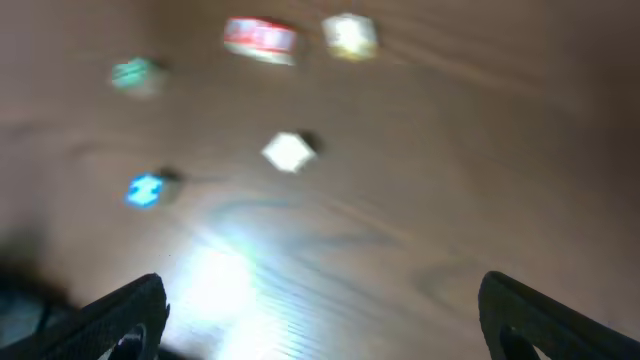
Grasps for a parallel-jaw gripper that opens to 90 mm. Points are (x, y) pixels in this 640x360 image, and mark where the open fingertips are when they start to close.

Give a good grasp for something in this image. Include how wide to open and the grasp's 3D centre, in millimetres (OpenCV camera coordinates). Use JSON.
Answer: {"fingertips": [[277, 138], [312, 172]], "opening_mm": 54, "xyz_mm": [-24, -25, 350]}

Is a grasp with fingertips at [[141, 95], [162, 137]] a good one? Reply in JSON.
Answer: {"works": false, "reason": "finger_hits_object"}

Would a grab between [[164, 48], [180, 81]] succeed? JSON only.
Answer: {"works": false, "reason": "misses"}

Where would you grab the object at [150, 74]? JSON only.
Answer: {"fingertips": [[142, 105], [147, 54]]}

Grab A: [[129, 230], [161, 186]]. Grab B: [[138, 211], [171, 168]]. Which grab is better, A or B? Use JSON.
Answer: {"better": "B", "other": "finger_hits_object"}

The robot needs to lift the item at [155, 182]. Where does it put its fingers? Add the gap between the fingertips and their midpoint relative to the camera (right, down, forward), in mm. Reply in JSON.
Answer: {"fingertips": [[144, 214], [161, 166]], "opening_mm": 59, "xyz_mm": [-189, 14, 374]}

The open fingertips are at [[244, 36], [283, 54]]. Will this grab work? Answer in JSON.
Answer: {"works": false, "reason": "too_narrow"}

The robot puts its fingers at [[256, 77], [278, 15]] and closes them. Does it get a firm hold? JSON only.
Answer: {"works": true}

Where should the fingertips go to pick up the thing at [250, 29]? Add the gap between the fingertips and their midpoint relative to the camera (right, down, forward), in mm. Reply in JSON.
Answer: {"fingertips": [[254, 79], [273, 13]], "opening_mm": 80, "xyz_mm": [-59, -149, 365]}

